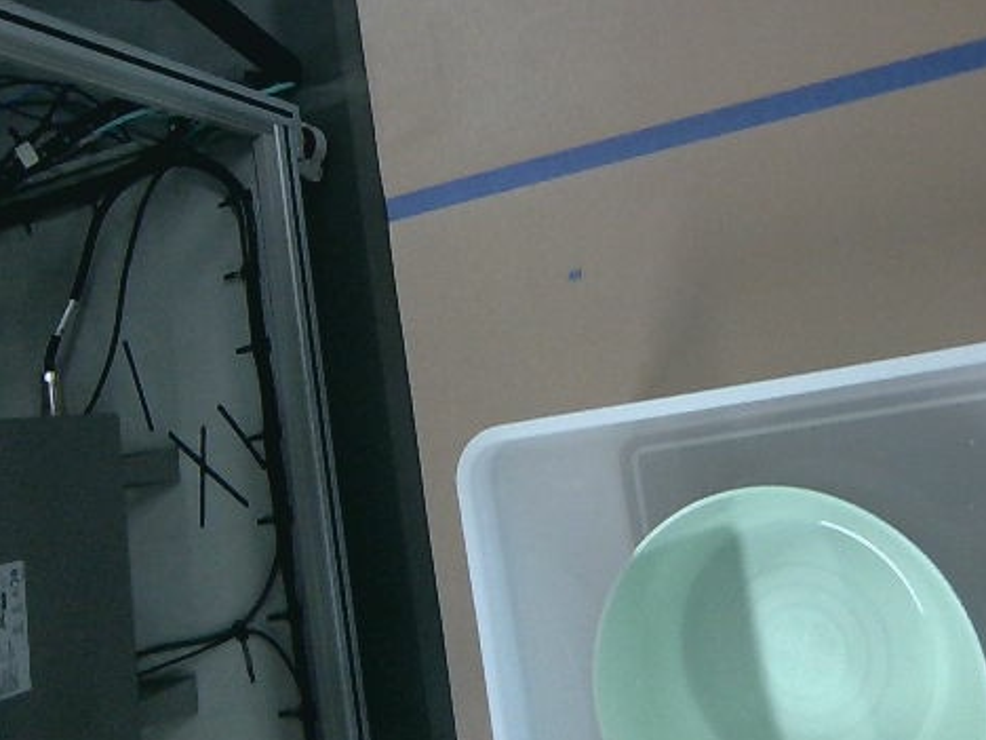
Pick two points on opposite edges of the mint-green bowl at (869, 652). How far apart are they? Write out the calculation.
Real size ≈ 11.5 cm
Edge pixels: (601, 620), (970, 620)
Size in the image = 970 - 601 = 369 px
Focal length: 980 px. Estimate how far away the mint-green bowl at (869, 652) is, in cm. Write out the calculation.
Distance from the camera = focal length × real size / size in the image = 980 × 11.5 / 369 = 30.5 cm
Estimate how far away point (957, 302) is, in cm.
34.6
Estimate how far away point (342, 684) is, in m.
0.89
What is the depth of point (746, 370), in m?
0.37
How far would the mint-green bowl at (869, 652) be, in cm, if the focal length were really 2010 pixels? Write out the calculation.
Distance from the camera = focal length × real size / size in the image = 2010 × 11.5 / 369 = 62.6 cm
